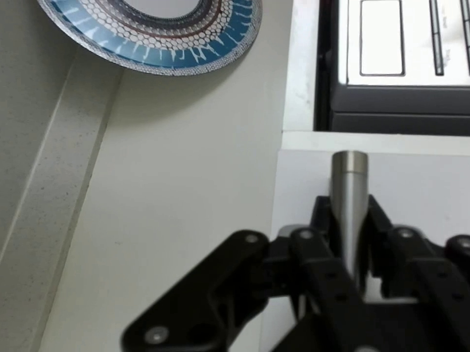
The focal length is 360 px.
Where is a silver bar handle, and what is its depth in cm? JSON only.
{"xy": [349, 183], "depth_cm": 14.9}
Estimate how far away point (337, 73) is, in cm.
24.5
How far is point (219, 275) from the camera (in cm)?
10.2
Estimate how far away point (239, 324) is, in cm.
10.6
